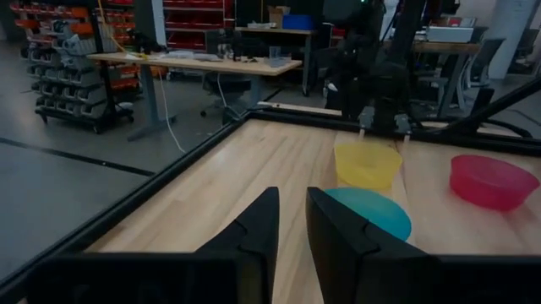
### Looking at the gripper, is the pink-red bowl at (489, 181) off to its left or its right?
Right.

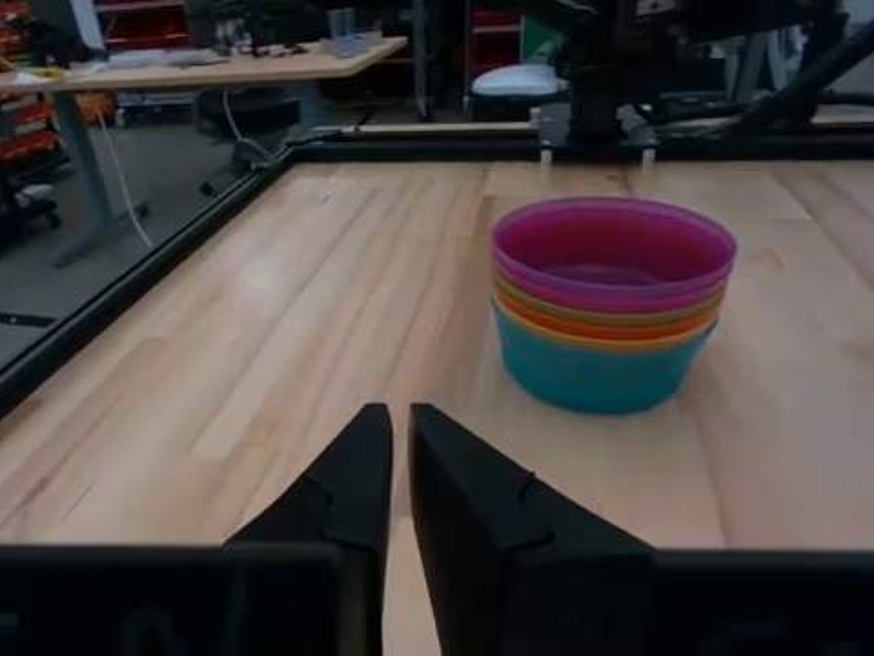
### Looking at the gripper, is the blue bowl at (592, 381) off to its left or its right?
Right.

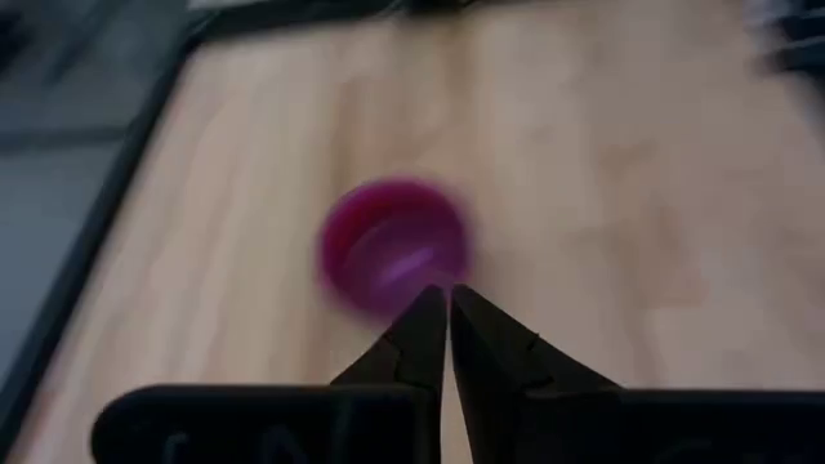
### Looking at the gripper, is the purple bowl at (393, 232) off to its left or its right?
Left.

